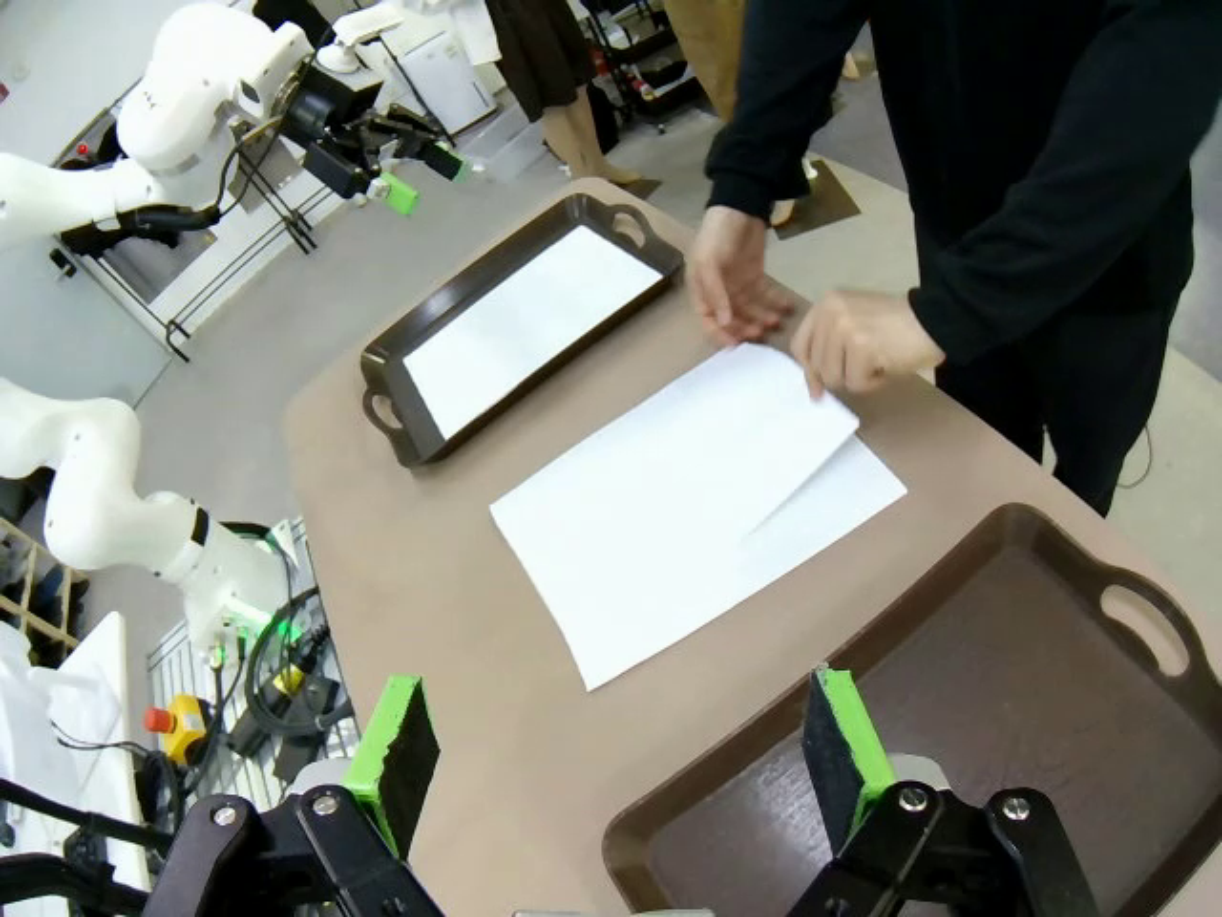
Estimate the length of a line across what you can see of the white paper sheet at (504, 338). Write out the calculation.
Physical span ≈ 30.5 cm
Edge pixels: (425, 399), (621, 250)
Span in the image = √((621 - 425)² + (399 - 250)²) = 246 px
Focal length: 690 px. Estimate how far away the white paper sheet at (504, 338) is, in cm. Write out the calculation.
Depth = focal length × physical span / span in the image = 690 × 30.5 / 246 = 85.5 cm
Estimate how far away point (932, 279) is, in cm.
43.9
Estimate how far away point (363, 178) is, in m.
0.50
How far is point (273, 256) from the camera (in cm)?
413.8
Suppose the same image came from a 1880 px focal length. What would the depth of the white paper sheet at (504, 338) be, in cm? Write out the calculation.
Depth = focal length × physical span / span in the image = 1880 × 30.5 / 246 = 233.1 cm
